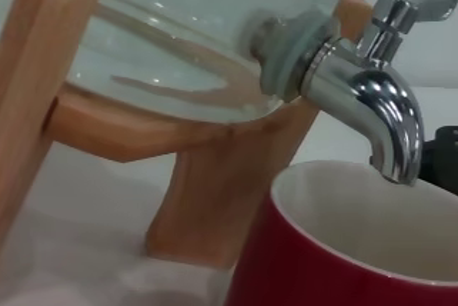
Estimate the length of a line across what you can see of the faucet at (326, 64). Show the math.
Real span ≈ 5.1 cm
Endpoints: (246, 46), (406, 83)
Span in pixels = √((406 - 246)² + (83 - 46)²) = 164 px
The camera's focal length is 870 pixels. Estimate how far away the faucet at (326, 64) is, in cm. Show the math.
Depth = focal length × real span / span in pixels = 870 × 5.1 / 164 = 27.1 cm
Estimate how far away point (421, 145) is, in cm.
26.6
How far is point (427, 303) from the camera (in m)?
0.222
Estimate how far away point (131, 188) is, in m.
0.423
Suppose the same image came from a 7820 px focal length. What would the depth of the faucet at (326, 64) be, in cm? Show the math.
Depth = focal length × real span / span in pixels = 7820 × 5.1 / 164 = 243.2 cm
